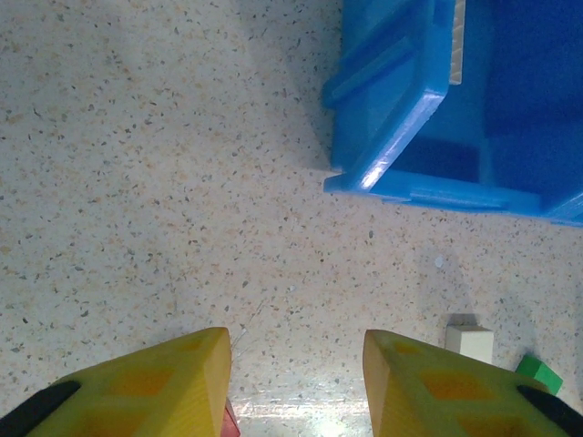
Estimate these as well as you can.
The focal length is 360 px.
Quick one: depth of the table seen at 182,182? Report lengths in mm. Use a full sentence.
Measured from the camera, the table seen at 182,182 is 213 mm away.
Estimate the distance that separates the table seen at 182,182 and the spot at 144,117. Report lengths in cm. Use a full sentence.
A string stretched from the table seen at 182,182 to the spot at 144,117 would measure 4.3 cm.
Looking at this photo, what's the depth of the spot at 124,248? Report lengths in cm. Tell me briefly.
The spot at 124,248 sits 20.3 cm from the camera.
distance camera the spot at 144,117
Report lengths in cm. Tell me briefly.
The depth of the spot at 144,117 is 20.5 cm.
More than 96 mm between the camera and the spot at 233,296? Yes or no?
yes
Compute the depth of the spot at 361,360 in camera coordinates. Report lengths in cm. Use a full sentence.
The camera sees the spot at 361,360 at a depth of 25.2 cm.
